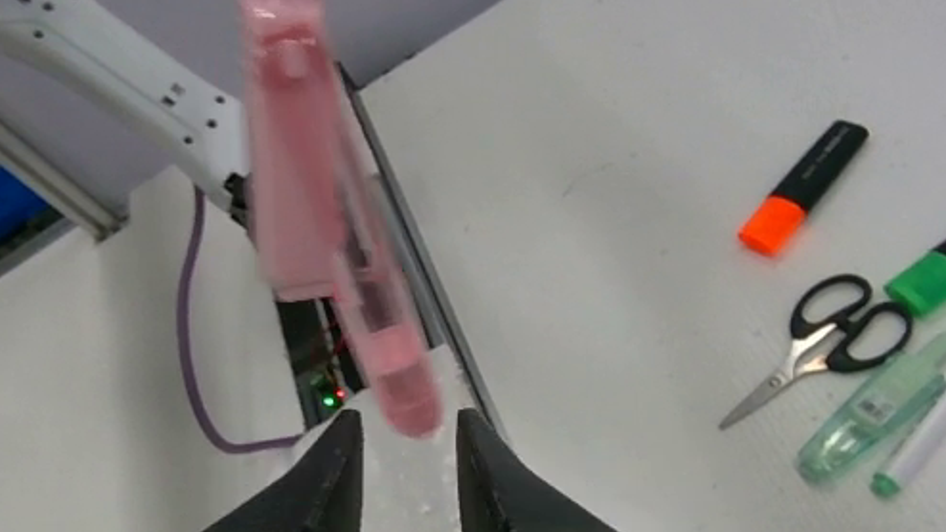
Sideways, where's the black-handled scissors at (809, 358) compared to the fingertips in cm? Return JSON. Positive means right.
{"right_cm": 22.1}
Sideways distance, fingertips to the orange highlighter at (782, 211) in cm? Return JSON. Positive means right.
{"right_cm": 22.5}
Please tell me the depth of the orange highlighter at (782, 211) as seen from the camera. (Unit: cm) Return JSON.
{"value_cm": 45.9}
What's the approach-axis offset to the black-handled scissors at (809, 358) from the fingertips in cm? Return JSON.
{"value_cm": 16.8}
